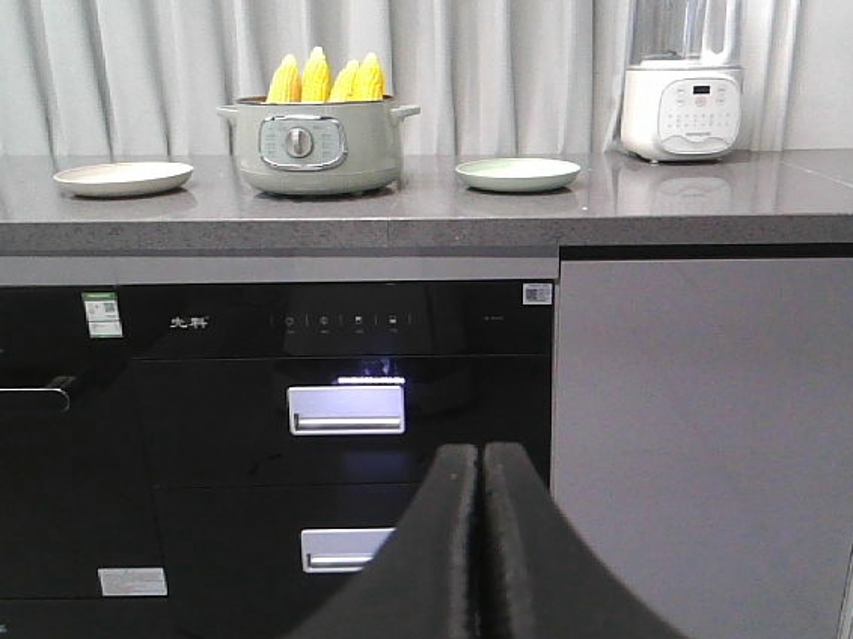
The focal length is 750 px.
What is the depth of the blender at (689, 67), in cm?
130.4
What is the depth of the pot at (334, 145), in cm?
111.1
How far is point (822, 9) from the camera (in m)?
1.45
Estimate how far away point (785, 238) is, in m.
0.98
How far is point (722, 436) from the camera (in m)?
1.09
